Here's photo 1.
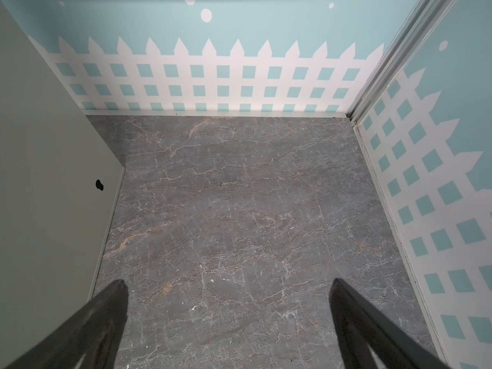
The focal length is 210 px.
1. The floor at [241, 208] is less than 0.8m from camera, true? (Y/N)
Y.
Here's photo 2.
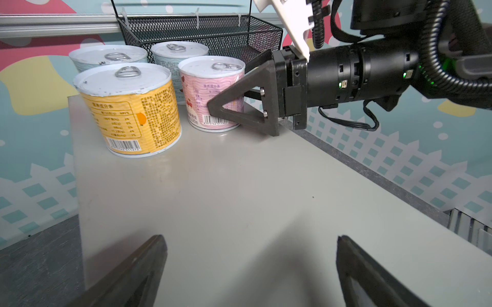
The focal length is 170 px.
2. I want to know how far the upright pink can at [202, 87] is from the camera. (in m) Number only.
0.177
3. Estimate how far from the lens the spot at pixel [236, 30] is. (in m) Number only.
0.539
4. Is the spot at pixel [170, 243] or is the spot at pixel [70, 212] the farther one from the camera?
spot at pixel [70, 212]
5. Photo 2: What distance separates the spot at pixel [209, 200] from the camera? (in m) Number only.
0.137
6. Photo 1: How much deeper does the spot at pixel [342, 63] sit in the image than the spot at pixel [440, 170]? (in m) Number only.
0.085
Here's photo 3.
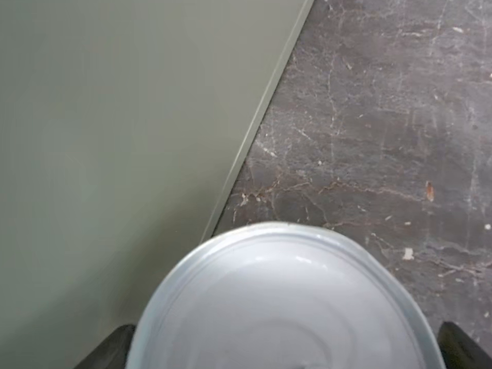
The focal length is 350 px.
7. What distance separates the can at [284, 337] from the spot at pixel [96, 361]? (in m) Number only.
0.043
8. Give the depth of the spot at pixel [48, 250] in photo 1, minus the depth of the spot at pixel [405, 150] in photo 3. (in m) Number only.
0.102
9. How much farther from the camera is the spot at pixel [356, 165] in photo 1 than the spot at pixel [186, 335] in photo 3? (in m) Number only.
0.408
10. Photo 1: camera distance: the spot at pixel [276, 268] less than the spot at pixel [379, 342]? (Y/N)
N.
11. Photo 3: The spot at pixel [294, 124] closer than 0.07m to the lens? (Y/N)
N.
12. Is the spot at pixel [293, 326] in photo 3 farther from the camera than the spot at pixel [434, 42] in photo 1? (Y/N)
N.
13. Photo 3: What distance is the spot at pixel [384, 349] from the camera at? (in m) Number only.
0.082
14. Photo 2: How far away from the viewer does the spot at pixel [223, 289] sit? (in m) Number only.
0.096
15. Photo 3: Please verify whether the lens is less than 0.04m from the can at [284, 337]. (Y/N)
N.
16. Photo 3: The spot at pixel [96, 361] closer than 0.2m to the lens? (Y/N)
Y.
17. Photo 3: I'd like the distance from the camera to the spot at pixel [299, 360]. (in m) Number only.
0.084
